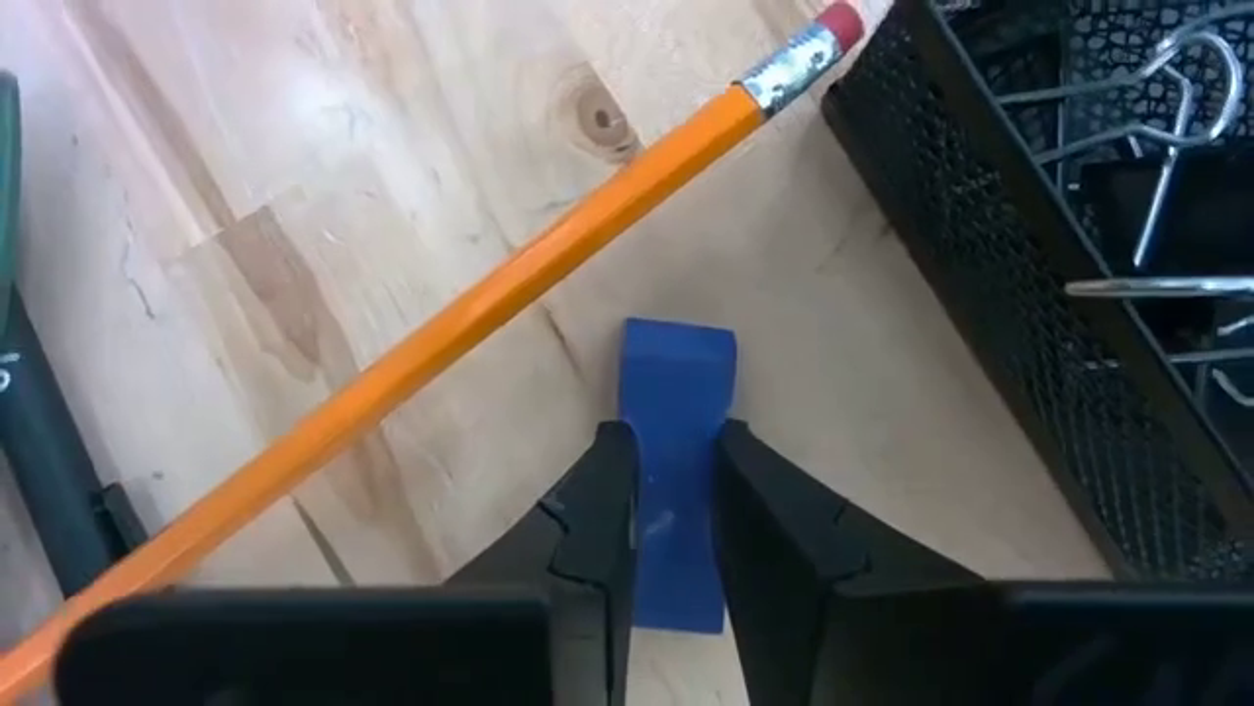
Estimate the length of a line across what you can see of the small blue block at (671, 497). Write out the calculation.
Actual size: about 5.3 cm
Endpoints: (665, 629), (679, 325)
Apparent size = sqrt((679 - 665)^2 + (629 - 325)^2) = 304 px
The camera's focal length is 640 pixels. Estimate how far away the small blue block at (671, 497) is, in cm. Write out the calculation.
Distance = focal length * actual size / apparent size = 640 * 5.3 / 304 = 11.2 cm
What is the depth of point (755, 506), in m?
0.08
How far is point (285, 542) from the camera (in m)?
0.12
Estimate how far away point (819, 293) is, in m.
0.12
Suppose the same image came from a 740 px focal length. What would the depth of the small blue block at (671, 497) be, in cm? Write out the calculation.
Distance = focal length * actual size / apparent size = 740 * 5.3 / 304 = 12.9 cm
